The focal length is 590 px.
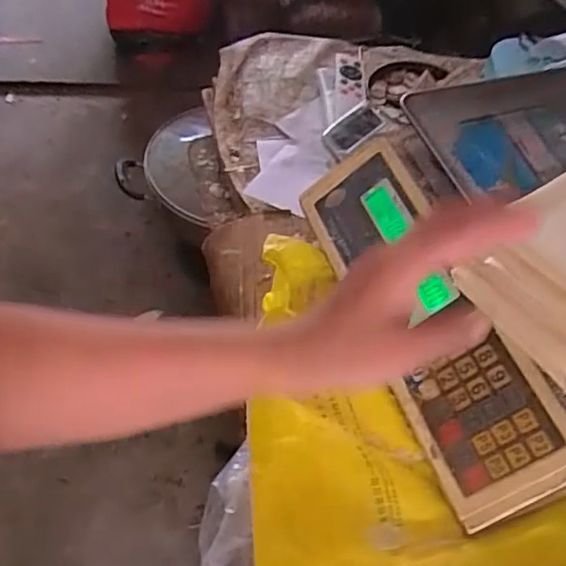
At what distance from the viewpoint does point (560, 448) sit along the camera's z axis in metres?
0.364

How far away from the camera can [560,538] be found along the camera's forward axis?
379 mm

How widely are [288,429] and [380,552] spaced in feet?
0.336

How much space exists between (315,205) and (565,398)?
0.921ft

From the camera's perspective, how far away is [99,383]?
1.039 ft

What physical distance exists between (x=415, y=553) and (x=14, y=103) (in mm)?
1478

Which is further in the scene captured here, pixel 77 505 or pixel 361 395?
pixel 77 505

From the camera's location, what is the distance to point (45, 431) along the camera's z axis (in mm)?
325

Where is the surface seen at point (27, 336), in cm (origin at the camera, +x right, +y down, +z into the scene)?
(-14.1, 3.2, 32.6)

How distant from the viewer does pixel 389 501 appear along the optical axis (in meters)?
0.393

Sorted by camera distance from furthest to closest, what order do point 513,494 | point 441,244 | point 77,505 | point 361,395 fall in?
1. point 77,505
2. point 361,395
3. point 513,494
4. point 441,244

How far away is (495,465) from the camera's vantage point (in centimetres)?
38.3

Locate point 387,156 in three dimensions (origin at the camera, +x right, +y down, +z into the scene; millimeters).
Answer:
(93, -109, 534)

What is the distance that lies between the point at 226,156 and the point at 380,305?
0.477 meters

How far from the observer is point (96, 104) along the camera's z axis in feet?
5.024

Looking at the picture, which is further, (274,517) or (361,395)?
(361,395)

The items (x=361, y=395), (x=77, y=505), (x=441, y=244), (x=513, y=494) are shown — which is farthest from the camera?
(x=77, y=505)

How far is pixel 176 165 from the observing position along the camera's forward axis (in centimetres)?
104.6

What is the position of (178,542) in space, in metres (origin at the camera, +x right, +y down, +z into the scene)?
(-0.157, 0.391, 0.846)

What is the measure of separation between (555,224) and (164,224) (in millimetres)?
922

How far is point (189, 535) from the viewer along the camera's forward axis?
851 mm

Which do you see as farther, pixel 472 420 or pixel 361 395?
pixel 361 395

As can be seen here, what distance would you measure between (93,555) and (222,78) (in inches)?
27.55
